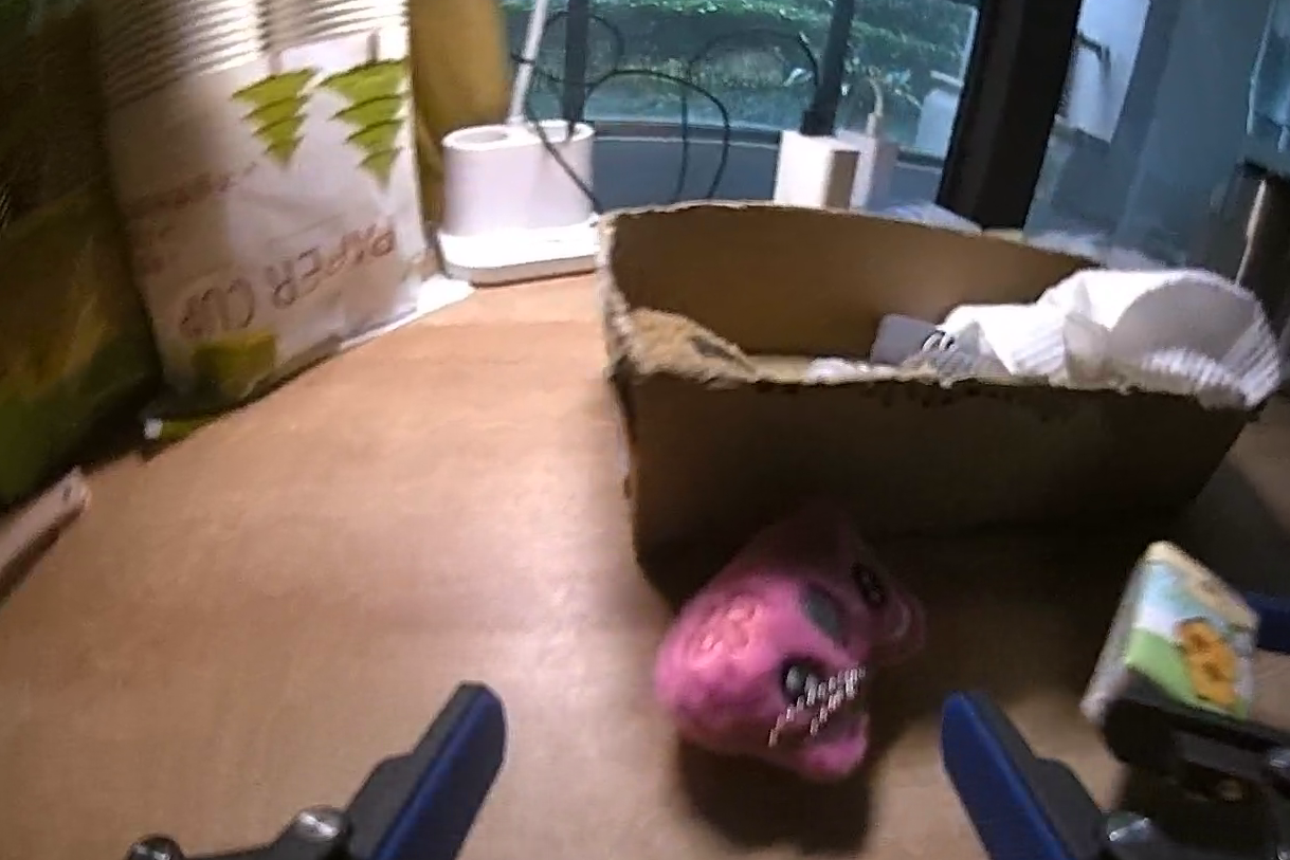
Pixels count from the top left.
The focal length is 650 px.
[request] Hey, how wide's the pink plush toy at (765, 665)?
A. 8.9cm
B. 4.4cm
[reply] B
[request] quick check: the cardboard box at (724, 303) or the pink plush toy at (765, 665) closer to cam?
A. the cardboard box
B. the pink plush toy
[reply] B
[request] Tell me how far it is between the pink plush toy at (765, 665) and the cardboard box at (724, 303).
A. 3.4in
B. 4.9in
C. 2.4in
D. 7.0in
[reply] D
